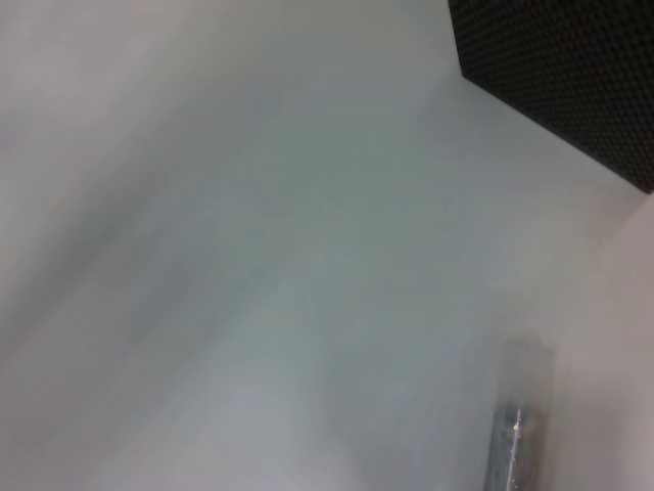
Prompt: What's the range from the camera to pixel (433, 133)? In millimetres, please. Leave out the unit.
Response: 208

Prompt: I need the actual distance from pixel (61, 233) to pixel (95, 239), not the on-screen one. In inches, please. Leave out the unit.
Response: 0.6

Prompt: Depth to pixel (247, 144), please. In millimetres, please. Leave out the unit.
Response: 225

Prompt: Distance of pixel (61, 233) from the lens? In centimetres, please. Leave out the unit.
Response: 24.0

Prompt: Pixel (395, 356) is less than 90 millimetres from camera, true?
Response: nope

